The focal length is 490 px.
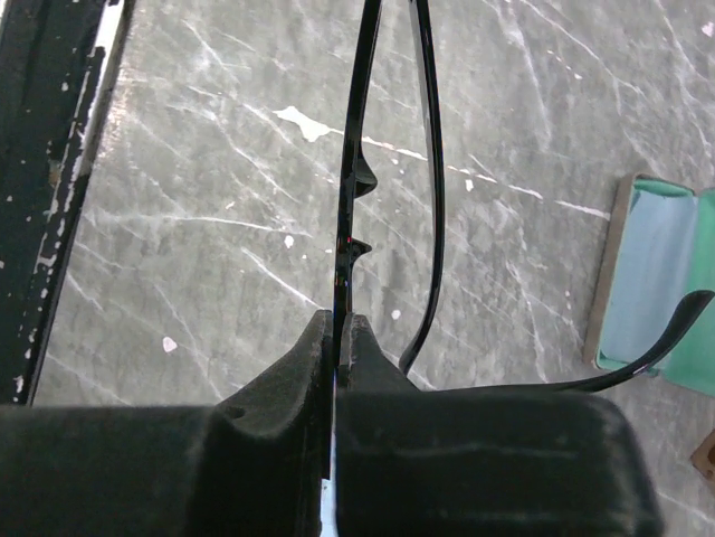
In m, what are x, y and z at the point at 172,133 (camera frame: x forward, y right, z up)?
(0.322, -0.123, 0.089)

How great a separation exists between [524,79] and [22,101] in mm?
349

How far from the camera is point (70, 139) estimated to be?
308mm

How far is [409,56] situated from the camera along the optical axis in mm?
353

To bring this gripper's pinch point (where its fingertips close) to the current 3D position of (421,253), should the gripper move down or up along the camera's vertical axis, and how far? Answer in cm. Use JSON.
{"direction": "up", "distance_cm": 2.9}

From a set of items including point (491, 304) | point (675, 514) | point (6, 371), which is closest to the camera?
point (6, 371)

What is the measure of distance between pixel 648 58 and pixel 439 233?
235 mm

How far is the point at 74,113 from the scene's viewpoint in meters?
0.308

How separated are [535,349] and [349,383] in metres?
0.335

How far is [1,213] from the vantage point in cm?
30.2

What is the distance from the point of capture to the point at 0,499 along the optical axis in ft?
0.099

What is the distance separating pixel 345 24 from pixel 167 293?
0.225 meters

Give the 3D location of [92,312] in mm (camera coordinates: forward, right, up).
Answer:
(318, -173, -29)

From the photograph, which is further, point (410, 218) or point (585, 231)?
point (585, 231)

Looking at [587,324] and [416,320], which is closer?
[416,320]

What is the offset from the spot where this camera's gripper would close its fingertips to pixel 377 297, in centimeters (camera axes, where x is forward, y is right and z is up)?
(20.9, 1.9, -0.3)

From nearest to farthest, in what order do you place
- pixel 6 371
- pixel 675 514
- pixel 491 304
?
1. pixel 6 371
2. pixel 491 304
3. pixel 675 514

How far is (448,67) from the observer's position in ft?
1.181

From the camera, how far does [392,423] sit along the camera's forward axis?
0.033 meters

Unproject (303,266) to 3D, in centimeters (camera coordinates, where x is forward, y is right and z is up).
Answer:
(34.5, -3.8, 0.1)

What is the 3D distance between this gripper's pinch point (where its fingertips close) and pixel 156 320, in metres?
0.221

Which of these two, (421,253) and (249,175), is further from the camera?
(421,253)

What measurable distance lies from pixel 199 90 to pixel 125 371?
0.194 m

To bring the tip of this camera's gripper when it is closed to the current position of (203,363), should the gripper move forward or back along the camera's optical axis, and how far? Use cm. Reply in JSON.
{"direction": "forward", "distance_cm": 18.5}

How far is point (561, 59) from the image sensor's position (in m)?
0.379

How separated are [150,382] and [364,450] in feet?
1.093

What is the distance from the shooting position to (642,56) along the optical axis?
0.395m
